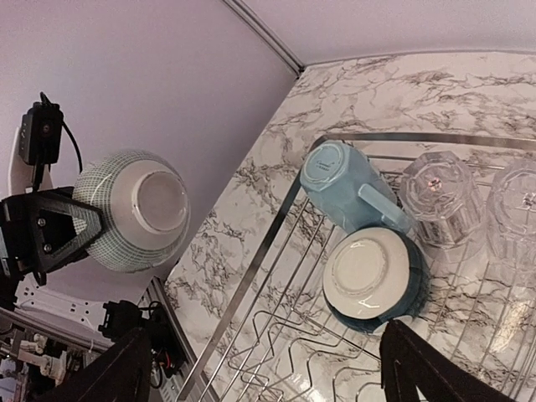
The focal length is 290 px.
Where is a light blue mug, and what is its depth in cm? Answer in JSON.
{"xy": [341, 183], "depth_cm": 26.5}
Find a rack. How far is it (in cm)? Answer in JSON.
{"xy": [278, 347], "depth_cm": 36.6}
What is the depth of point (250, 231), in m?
0.545
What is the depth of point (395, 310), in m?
0.221
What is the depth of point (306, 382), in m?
0.308
